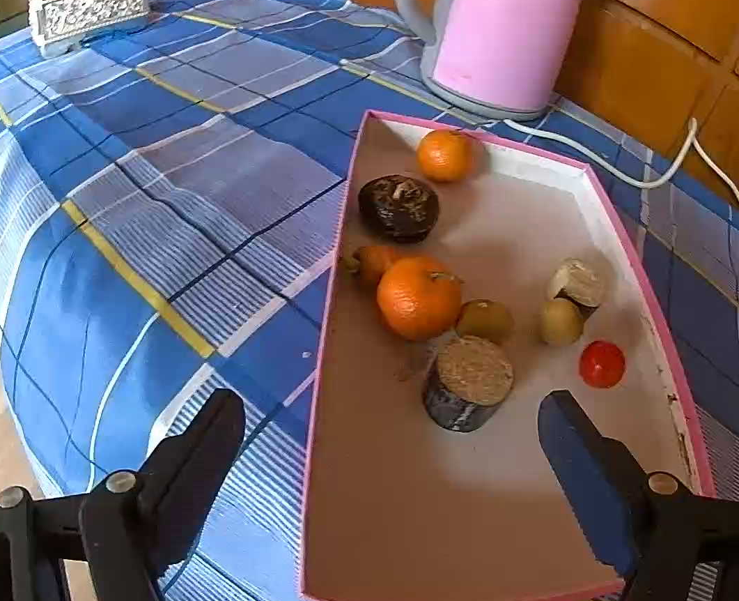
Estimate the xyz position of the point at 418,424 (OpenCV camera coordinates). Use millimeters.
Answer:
(20, 53, 177)

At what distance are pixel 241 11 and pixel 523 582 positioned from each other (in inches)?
27.38

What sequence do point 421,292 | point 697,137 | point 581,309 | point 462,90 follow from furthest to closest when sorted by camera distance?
point 697,137
point 462,90
point 581,309
point 421,292

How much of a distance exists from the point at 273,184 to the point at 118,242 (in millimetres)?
104

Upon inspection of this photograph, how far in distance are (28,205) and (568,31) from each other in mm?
481

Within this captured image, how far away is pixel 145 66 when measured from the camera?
0.36m

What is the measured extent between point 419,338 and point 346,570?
103 millimetres

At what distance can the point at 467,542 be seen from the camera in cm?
14.8

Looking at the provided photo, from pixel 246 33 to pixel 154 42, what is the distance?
4.69 inches

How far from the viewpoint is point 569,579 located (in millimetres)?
139

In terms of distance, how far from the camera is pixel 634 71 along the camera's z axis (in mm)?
404

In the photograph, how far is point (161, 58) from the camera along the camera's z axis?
378 millimetres

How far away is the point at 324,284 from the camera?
216 millimetres

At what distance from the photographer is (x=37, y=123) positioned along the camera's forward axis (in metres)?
0.27

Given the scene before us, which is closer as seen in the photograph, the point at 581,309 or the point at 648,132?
the point at 581,309

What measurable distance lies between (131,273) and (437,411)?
0.545 feet

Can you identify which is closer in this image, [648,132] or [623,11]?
[623,11]

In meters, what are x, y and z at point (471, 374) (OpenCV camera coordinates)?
(0.040, 0.030, 0.166)

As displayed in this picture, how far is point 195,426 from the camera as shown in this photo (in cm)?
9.1

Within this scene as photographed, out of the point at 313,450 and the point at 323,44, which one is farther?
the point at 323,44

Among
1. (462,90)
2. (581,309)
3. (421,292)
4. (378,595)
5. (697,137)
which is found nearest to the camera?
(378,595)

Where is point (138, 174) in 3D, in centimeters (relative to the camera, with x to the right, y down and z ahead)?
(-15.6, -8.1, 24.7)

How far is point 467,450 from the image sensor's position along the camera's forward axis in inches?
6.81
